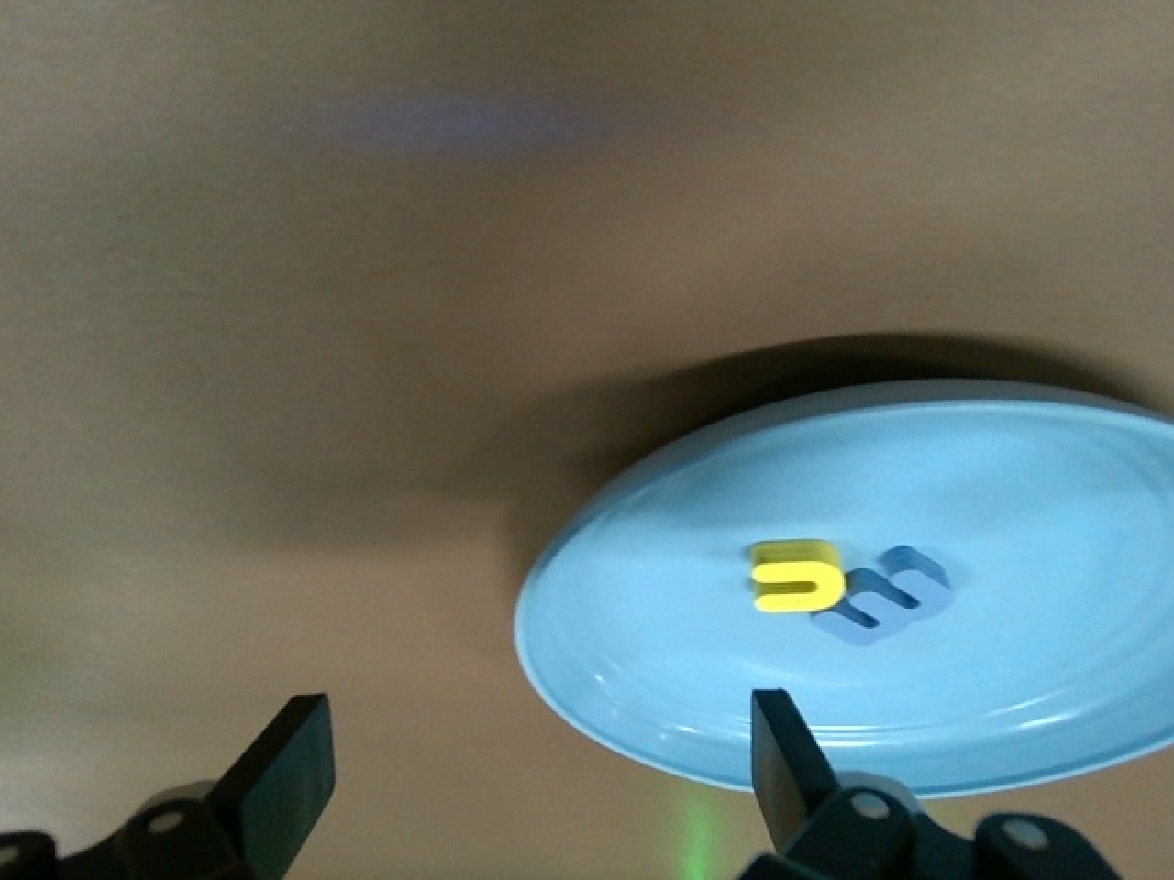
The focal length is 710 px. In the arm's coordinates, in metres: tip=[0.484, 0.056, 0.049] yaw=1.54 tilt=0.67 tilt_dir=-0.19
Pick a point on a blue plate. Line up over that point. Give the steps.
Blue plate: at (1030, 490)
Spot straight below the gripper: (563, 577)
Error right in the picture: about 0.112 m
Error up in the picture: about 0.029 m
Picture right, in the arm's axes = (cos(yaw), sin(yaw)) = (cos(1.54), sin(1.54)) = (0.031, 1.000)
Picture up, in the arm's axes = (-sin(yaw), cos(yaw)) = (-1.000, 0.031)
Move = error right * picture right + error up * picture up = 0.112 * (0.031, 1.000) + 0.029 * (-1.000, 0.031) = (-0.026, 0.113) m
Target = tip + move = (0.484, 0.056) + (-0.026, 0.113) = (0.458, 0.169) m
Distance to move = sqrt((-0.026)^2 + 0.113^2) = 0.116 m
Lined up before the move (within 0.02 m)? 0.116 >= 0.02, so no
